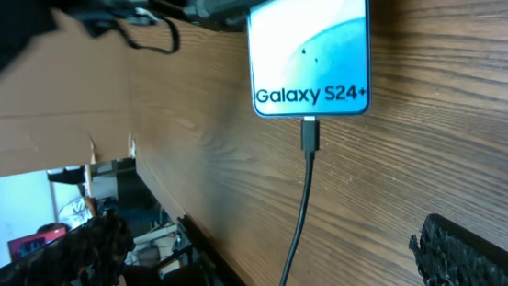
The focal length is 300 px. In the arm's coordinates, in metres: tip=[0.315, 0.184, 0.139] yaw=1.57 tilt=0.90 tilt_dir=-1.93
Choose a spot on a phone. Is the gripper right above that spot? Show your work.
Phone: at (309, 27)
Where the gripper would land: (457, 151)
Offset right in the image ≈ -0.061 m
Offset up in the image ≈ 0.076 m
Image right, in the arm's axes = (cos(yaw), sin(yaw)) = (cos(1.57), sin(1.57)) = (0.001, 1.000)
Image up, in the arm's axes = (-sin(yaw), cos(yaw)) = (-1.000, 0.001)
Move = offset right · image right + offset up · image up = -0.061 · (0.001, 1.000) + 0.076 · (-1.000, 0.001) = (-0.076, -0.061) m
Target = tip + move = (0.315, 0.184) + (-0.076, -0.061) = (0.239, 0.123) m
Length of the move = √((-0.076)² + (-0.061)²) = 0.097 m
Lined up (within 0.02 m)? 0.097 ≥ 0.02, so no
